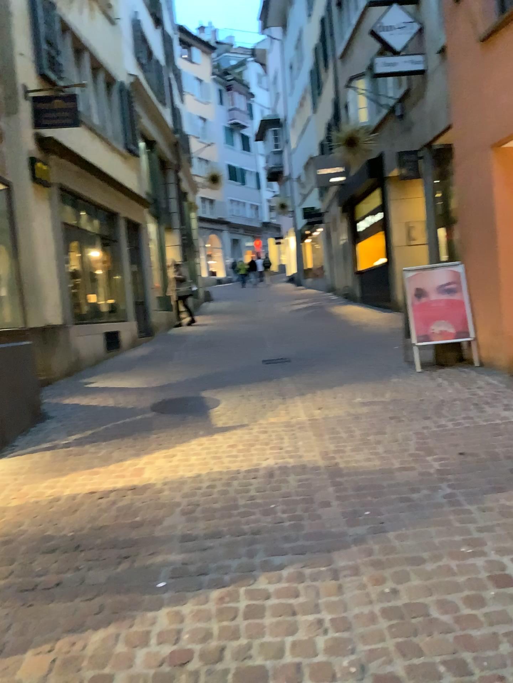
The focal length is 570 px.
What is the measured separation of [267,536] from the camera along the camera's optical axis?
2.80 m

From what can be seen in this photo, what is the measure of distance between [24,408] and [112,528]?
2234 mm

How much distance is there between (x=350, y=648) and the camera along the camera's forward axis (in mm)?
1956

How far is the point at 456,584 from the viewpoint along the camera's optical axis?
2.26m

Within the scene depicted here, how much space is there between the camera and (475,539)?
2.60m

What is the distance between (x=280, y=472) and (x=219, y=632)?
1.59m

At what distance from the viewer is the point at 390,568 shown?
2.43 m

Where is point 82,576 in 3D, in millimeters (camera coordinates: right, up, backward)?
(-776, -1092, -2551)

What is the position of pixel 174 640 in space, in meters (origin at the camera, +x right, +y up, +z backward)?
(-0.30, -1.11, -2.06)

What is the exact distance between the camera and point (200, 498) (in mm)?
3305

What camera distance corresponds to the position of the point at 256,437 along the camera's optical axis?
4414 millimetres

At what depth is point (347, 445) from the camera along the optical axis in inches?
160

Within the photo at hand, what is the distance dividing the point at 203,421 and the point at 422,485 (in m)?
2.22

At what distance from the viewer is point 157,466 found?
388 centimetres

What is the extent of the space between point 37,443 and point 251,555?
255 cm

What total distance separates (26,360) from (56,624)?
3.07 metres

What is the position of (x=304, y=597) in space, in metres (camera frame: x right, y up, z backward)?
(0.20, -1.05, -2.26)
